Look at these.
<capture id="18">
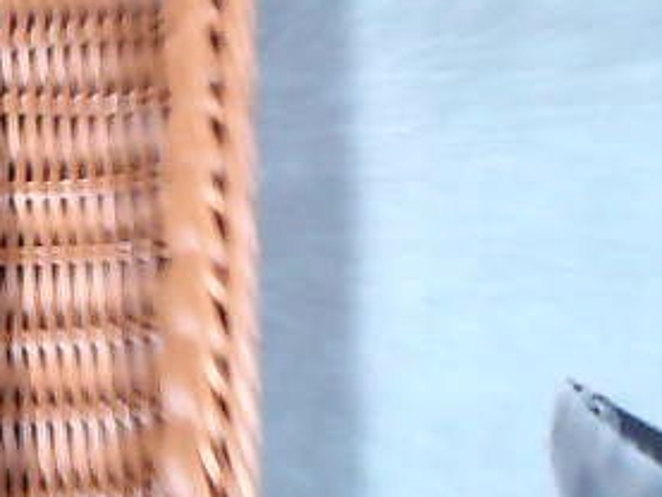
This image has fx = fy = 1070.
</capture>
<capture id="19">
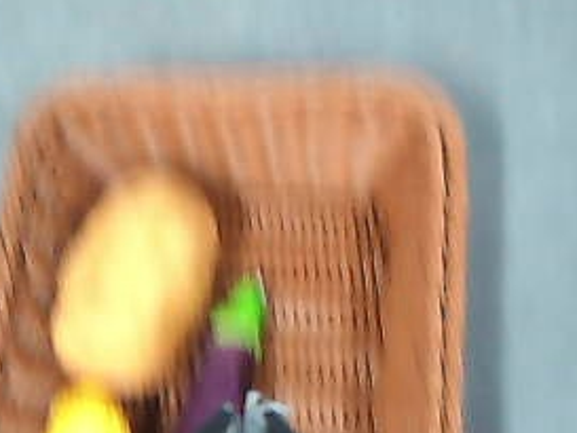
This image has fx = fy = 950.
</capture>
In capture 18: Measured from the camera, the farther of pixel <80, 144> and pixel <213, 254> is pixel <80, 144>.
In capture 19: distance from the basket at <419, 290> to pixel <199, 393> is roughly 3.9 inches
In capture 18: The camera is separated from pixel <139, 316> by 11.9 inches.
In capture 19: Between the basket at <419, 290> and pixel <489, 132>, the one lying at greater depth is pixel <489, 132>.
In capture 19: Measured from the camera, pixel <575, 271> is 16.8 inches away.
